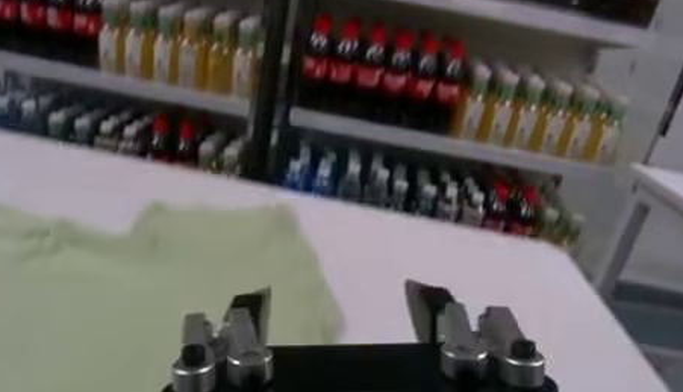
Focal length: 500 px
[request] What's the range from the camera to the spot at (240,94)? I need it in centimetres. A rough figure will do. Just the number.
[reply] 133
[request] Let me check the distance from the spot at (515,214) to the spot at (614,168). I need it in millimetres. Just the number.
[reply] 277
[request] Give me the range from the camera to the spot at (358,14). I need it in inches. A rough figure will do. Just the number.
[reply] 60
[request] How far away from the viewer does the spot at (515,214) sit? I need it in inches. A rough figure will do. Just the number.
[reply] 55
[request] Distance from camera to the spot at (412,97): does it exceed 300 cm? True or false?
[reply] false
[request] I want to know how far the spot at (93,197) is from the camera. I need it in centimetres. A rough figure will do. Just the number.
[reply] 54
